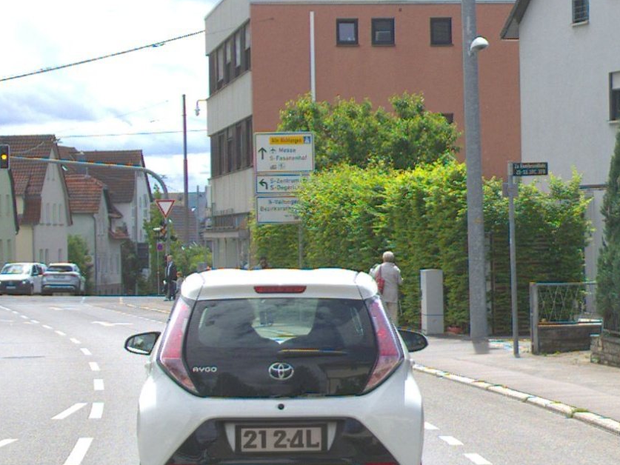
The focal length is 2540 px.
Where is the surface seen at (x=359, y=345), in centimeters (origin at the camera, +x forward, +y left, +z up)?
(1361, -27, -60)

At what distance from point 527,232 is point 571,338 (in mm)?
6061

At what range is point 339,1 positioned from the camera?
80216mm

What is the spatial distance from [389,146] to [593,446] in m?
45.7

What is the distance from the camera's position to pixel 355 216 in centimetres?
5708

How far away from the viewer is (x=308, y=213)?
63273mm

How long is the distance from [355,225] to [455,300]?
10493mm

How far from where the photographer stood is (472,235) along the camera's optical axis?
45.7 m

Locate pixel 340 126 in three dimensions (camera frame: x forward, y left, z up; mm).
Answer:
(69422, -824, 2864)

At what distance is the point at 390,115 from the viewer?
66.7m

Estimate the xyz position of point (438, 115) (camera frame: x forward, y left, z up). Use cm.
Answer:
(6928, -350, 316)

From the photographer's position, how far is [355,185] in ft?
188

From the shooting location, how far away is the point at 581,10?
57.0m

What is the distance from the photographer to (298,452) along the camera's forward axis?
1357cm

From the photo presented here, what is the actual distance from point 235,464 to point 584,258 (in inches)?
1245

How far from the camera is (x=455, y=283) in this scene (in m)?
46.6
